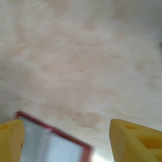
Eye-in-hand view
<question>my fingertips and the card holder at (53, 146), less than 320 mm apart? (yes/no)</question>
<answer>Yes</answer>
